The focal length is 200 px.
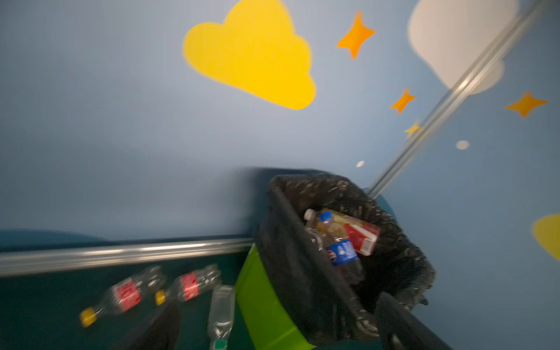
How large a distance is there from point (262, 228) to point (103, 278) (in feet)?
1.324

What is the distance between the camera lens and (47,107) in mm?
266

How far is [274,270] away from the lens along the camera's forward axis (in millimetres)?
381

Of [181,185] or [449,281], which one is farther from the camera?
[449,281]

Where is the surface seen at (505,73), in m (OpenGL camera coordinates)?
(0.582, 0.267, -0.500)

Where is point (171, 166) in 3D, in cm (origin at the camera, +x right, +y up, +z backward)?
(-21.4, 3.4, -39.7)

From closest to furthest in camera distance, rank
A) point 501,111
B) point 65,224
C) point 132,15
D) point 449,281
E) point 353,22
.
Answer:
point 132,15 < point 353,22 < point 65,224 < point 501,111 < point 449,281

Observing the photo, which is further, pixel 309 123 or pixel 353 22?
pixel 309 123

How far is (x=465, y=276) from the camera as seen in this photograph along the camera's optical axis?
0.542 metres

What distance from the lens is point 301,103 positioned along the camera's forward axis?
41.2 cm

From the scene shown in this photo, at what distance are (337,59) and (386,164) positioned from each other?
18.48 inches

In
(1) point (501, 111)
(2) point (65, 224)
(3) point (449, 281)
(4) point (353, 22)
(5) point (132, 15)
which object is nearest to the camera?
(5) point (132, 15)

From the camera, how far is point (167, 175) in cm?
40.7

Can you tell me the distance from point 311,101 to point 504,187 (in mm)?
535

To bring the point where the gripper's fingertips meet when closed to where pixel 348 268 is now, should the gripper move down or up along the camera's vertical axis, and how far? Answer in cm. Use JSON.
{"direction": "down", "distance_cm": 11.8}

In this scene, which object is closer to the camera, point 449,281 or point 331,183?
point 331,183

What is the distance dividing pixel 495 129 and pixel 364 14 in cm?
47.3

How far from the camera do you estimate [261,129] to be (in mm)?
417

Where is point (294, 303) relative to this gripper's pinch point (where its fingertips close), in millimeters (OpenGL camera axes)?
(31, -143, -249)

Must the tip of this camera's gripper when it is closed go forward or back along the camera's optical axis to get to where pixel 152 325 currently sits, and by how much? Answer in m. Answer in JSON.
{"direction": "back", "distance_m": 0.020}

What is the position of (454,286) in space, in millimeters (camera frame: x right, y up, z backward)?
(510, -273, -561)

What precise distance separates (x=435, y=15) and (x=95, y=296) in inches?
35.98

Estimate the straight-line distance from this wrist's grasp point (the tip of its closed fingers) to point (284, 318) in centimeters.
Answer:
33.7

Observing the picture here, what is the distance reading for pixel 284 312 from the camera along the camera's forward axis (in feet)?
1.219

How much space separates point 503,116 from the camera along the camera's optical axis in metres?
0.500

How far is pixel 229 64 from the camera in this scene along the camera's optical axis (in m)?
0.313

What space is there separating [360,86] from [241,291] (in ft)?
1.830
